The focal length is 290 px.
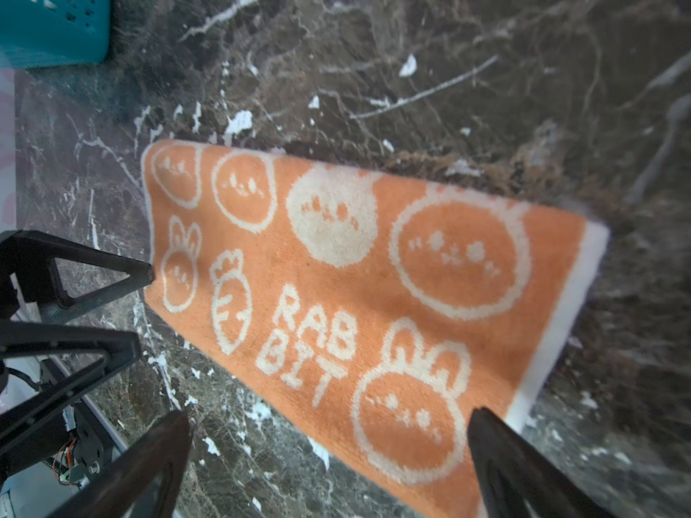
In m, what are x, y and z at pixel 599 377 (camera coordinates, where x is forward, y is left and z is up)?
(0.113, -0.093, -0.041)

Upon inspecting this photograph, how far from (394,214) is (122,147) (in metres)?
0.283

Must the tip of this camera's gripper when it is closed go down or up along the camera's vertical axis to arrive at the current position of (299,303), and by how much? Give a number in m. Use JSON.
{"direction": "up", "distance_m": 0.028}

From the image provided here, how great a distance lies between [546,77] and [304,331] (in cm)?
14.7

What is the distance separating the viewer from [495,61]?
0.121 m

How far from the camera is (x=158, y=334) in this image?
25.3 centimetres

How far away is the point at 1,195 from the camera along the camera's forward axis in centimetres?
45.5

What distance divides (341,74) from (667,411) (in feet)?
0.603

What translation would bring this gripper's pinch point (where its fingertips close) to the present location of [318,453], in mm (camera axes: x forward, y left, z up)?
(83, 10, -60)

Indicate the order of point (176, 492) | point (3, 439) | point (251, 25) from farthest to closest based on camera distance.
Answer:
point (251, 25)
point (3, 439)
point (176, 492)

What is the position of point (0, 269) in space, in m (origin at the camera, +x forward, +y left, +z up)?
(0.161, 0.207, -0.006)

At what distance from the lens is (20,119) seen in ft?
1.282

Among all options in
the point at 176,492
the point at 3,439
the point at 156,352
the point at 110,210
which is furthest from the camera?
the point at 110,210

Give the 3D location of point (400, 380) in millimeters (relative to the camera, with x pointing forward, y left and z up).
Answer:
(135, -24, -52)

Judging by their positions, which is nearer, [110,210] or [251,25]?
[251,25]

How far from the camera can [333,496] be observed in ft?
0.571

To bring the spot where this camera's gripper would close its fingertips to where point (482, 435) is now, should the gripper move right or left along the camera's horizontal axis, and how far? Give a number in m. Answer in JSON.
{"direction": "right", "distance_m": 0.047}

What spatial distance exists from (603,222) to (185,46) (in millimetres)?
271

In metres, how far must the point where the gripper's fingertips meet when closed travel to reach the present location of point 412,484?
0.057

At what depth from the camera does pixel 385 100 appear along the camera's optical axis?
0.142 meters

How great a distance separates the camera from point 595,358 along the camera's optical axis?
113 mm

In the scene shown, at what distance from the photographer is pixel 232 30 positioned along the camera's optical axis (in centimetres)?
18.6

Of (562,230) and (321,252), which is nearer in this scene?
(562,230)

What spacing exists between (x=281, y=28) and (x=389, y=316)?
165mm

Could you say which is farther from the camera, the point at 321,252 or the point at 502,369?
the point at 321,252

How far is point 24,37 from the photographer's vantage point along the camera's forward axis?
0.674 ft

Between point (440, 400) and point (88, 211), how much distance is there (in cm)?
38.7
